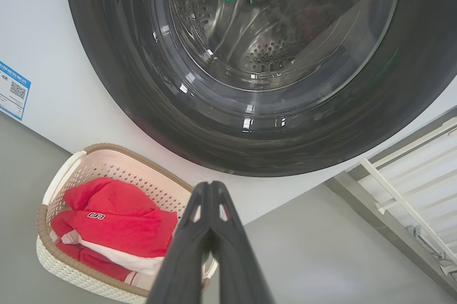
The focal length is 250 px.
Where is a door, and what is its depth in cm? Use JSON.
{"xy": [128, 88], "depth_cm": 35.4}
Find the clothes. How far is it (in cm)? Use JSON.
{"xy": [118, 220], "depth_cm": 38.4}
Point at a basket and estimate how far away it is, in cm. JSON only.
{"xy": [58, 261], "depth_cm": 29.2}
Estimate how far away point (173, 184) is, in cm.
50.4
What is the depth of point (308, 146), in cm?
37.5
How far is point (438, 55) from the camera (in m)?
0.262
